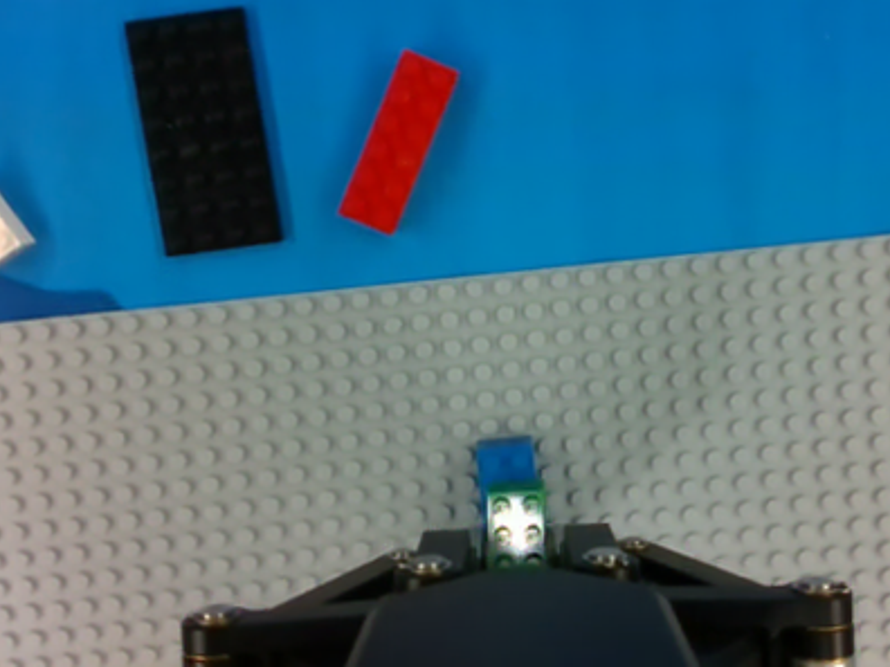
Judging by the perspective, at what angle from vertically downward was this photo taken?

Approximately 10°

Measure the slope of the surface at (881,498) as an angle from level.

Approximately 5°

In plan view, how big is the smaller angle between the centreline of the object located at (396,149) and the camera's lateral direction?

Approximately 67°

